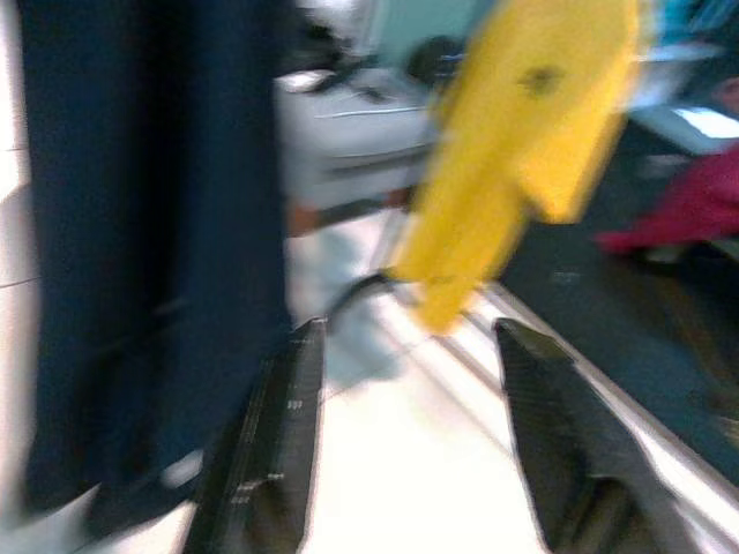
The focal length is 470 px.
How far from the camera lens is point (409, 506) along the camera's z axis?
0.81 meters

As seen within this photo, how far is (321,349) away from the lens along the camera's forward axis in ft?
0.35

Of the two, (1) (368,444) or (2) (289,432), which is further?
(1) (368,444)

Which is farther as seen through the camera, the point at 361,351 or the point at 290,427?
the point at 361,351

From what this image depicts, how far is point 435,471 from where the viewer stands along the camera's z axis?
0.86 m

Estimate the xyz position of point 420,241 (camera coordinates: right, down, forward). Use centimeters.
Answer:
(9.1, -5.2, 82.9)

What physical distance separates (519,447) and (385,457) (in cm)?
81.9

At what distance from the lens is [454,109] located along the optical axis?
832 millimetres

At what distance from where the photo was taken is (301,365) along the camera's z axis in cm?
9.1

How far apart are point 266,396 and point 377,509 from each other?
0.81m

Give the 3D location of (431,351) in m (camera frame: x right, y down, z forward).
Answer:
(0.141, 0.185, 1.060)

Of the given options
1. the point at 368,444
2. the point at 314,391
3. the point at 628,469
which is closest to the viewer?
the point at 628,469

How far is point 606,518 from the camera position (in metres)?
0.07

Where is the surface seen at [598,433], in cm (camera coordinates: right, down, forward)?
(3.7, 2.7, 7.5)

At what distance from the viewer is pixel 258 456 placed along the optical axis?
0.240 ft

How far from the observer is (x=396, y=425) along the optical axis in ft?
2.96

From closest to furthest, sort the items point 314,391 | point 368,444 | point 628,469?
point 628,469
point 314,391
point 368,444

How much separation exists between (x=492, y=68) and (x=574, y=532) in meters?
0.82

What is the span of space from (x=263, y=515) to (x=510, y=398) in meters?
0.06

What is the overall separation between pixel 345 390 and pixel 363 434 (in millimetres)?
95

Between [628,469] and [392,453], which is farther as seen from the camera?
[392,453]

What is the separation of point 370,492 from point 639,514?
2.706 ft

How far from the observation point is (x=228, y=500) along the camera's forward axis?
0.07 meters
